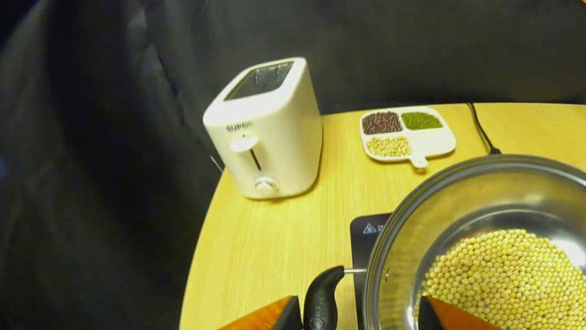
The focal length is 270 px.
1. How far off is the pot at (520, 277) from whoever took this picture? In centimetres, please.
14.4
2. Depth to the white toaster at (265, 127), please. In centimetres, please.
30.4
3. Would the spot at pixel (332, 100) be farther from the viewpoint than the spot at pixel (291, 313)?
yep
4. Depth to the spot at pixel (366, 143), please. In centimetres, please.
42.3
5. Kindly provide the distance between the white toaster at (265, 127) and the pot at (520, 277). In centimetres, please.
30.9
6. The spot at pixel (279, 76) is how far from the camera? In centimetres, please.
42.6
